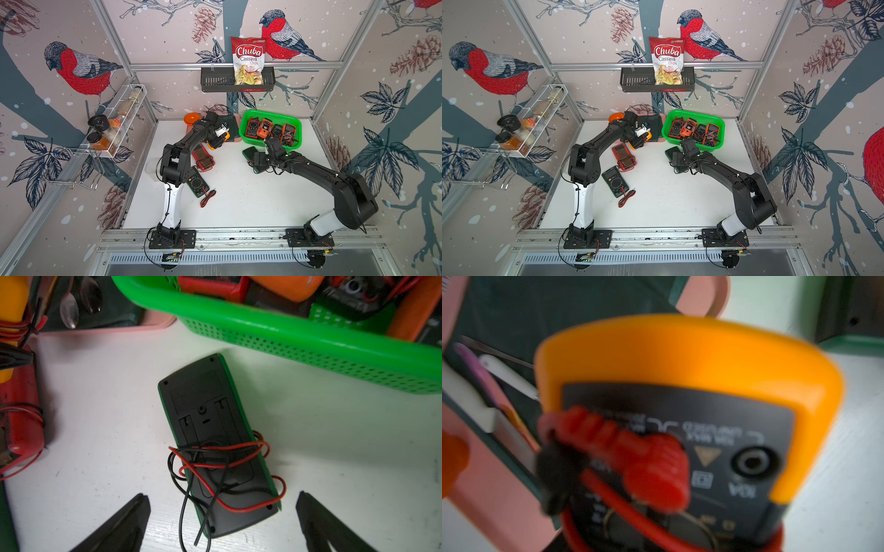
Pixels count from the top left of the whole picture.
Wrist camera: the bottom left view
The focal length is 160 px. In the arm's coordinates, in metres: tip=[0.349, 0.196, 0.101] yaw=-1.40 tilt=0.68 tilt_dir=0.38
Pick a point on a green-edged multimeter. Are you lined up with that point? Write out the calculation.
Green-edged multimeter: at (210, 419)
Where the gripper would land if lowered vertically: (231, 480)
Offset right in the picture ≈ -0.024 m
Offset up in the picture ≈ 0.058 m
Picture right, in the arm's axes = (cos(yaw), sin(yaw)) = (cos(-1.40), sin(-1.40)) = (0.170, -0.985)
Picture up, in the arm's axes = (-sin(yaw), cos(yaw)) = (0.985, 0.170)
Move = offset right × picture right + offset up × picture up = -0.024 × (0.170, -0.985) + 0.058 × (0.985, 0.170) = (0.053, 0.034) m
Goal = tip + move = (0.349, 0.196) + (0.053, 0.034) = (0.402, 0.230) m
Distance to move = √(0.053² + 0.034²) = 0.063 m
Lined up (within 0.02 m)? 0.063 ≥ 0.02, so no
